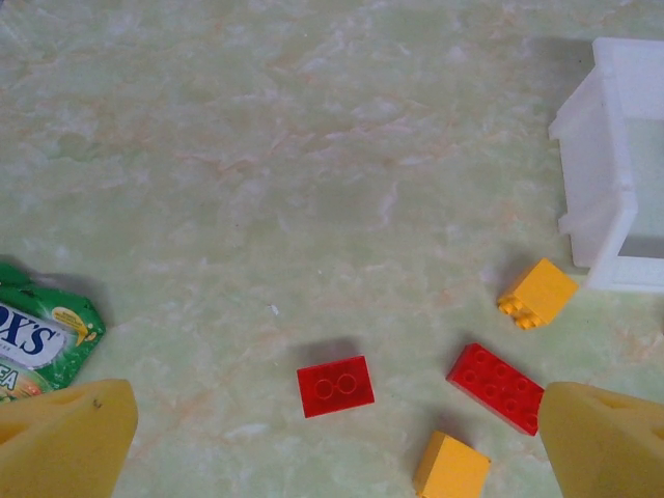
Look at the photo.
The green candy packet at (36,342) left of the gripper? Answer yes or no. Yes.
whats the distance to the longer red brick at (495,387) from the gripper fingers
Answer in m. Reply in plain English. Distance from the fingertips to the longer red brick at (495,387): 0.222 metres.
What three-part shift, in the hand's frame, reaches the small red brick at (335,385)? Answer in m. Use a full sentence. Expressed in the hand's own frame, the displacement to the small red brick at (335,385) is 0.001 metres left, 0.144 metres down and 0.128 metres forward.
Camera distance of the green candy packet at (36,342)? Answer in m. Use a full sentence. Looking through the camera, the green candy packet at (36,342) is about 0.284 metres away.
